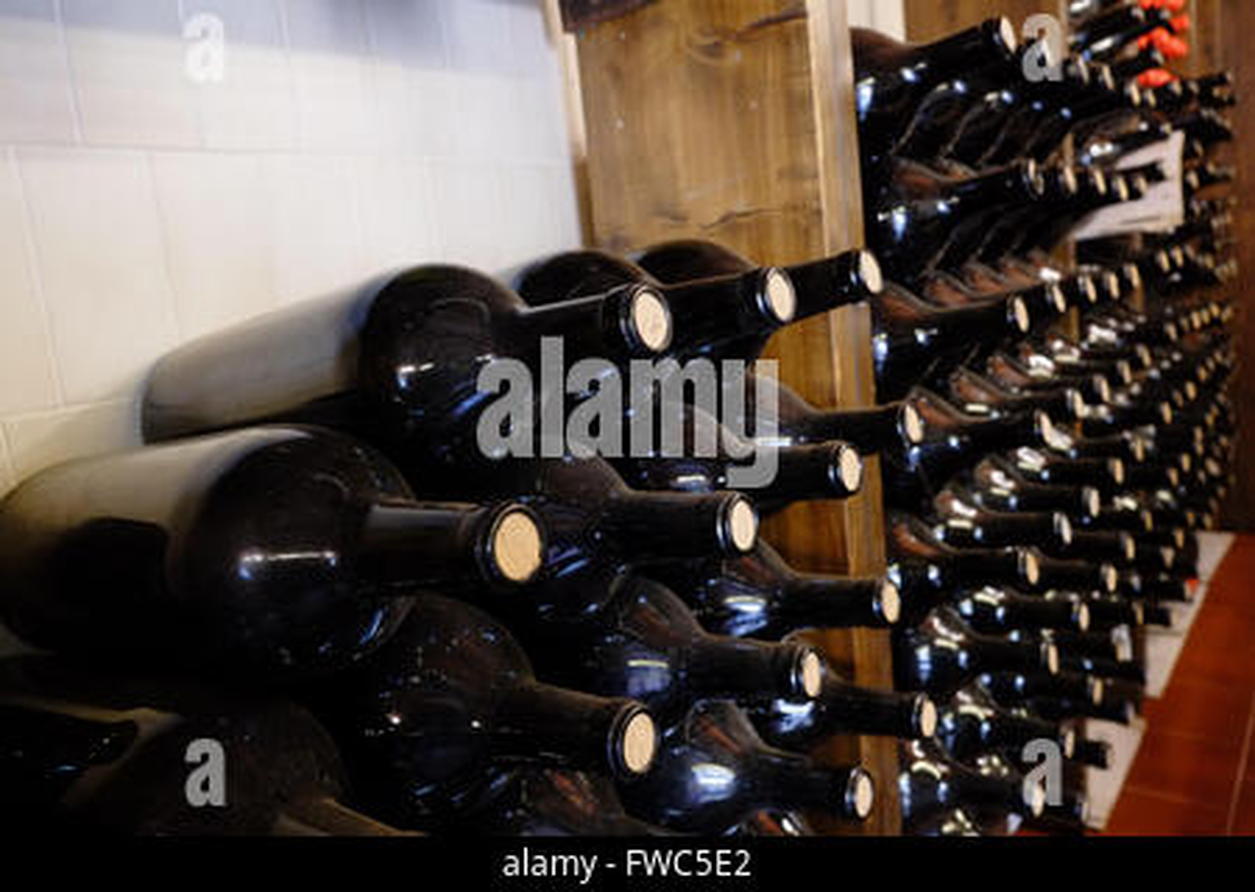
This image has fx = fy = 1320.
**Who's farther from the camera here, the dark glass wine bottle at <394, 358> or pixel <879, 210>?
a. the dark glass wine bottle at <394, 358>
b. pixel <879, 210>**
b

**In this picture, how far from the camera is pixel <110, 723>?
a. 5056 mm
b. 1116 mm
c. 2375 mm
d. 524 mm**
d

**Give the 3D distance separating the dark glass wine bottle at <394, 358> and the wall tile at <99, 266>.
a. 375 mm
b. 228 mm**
b

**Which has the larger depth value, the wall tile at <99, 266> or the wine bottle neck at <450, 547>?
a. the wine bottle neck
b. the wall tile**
b

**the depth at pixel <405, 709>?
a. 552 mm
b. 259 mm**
a

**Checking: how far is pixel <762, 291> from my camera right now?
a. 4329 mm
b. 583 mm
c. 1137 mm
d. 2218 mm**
b

